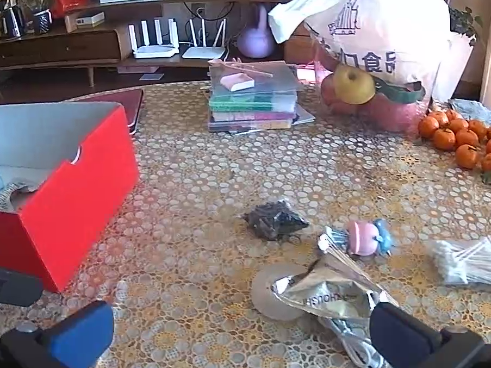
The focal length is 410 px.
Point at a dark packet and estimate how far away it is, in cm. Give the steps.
Location: (274, 218)
Opposite edges: (253, 231), (292, 210)
Apparent size = √((292 - 253)² + (231 - 210)²) = 44 px
Physical size ≈ 4.7 cm
Distance from the camera = focal length × physical size / apparent size = 410 × 4.7 / 44 = 43.8 cm
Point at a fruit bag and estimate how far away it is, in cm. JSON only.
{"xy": [382, 40], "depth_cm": 48.5}
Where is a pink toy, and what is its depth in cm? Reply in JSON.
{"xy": [364, 238], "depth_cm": 38.6}
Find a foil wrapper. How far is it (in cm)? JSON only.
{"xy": [329, 295], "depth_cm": 31.6}
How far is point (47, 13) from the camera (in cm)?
192.1
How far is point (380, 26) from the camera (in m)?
0.475
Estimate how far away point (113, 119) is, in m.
0.445
